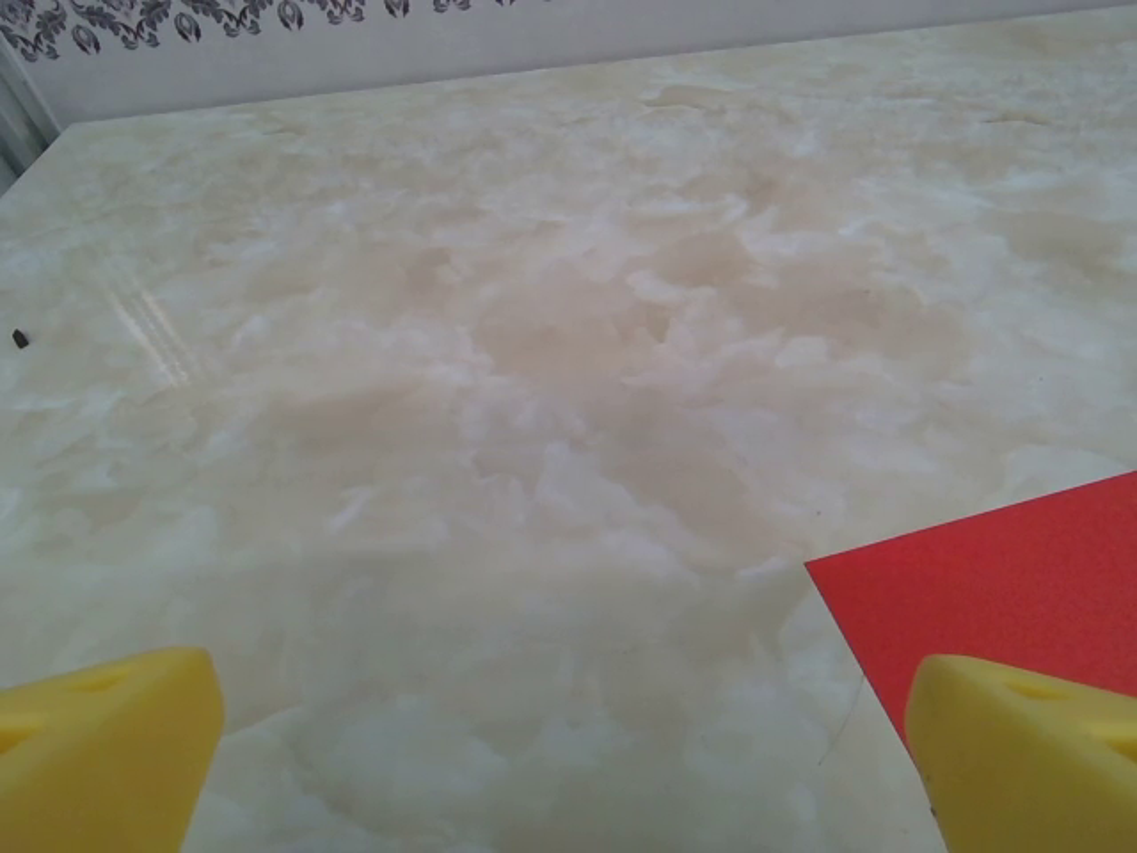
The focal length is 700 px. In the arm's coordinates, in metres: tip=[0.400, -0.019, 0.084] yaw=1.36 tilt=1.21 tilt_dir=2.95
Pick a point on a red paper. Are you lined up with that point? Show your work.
Red paper: pixel (1027, 585)
Where the gripper would land if it went straight down: (575, 834)
Gap right in the picture ≈ 0.114 m
Gap up in the picture ≈ 0.054 m
Picture right, in the arm's axes = (cos(yaw), sin(yaw)) = (cos(1.36), sin(1.36)) = (0.209, 0.978)
Picture up, in the arm's axes = (-sin(yaw), cos(yaw)) = (-0.978, 0.209)
Move = gap right * picture right + gap up * picture up = 0.114 * (0.209, 0.978) + 0.054 * (-0.978, 0.209) = (-0.029, 0.123) m
Target = tip + move = (0.400, -0.019) + (-0.029, 0.123) = (0.371, 0.104) m
Distance to move = sqrt((-0.029)^2 + 0.123^2) = 0.126 m
Lined up (within 0.02 m)? 0.126 >= 0.02, so no
